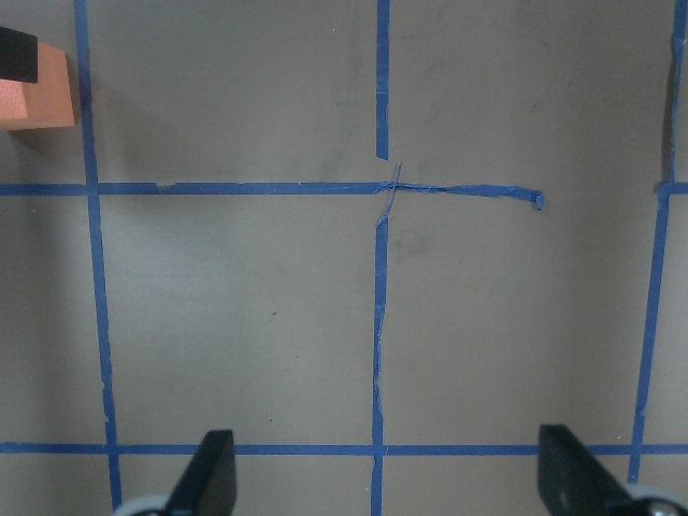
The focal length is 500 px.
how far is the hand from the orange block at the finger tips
The straight-line distance between the gripper tips and the orange block is 360 millimeters.

